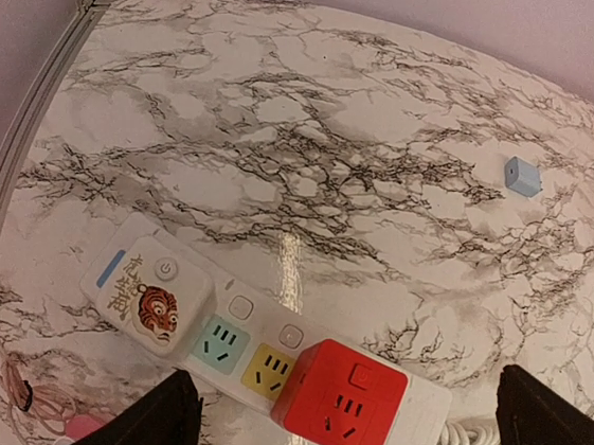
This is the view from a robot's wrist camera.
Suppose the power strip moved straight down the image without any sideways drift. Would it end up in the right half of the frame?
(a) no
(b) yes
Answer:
(a) no
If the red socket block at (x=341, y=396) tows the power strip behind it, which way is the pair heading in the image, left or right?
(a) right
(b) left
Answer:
(a) right
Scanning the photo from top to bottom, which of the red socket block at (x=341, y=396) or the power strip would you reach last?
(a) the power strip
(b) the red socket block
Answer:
(b) the red socket block
